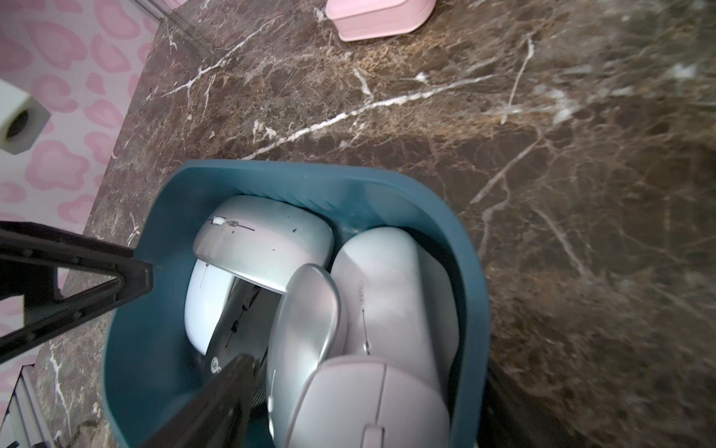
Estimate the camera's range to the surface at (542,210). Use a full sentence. The estimated depth of the surface at (542,210) from the camera is 5.0 inches.
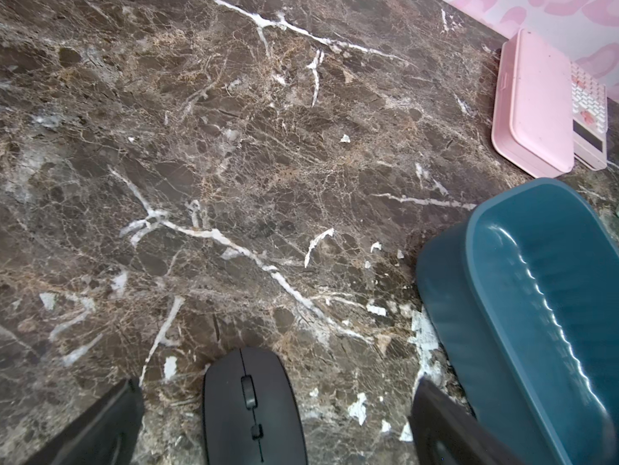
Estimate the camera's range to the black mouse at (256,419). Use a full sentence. The estimated depth of the black mouse at (256,419) from the camera is 6.2 inches.
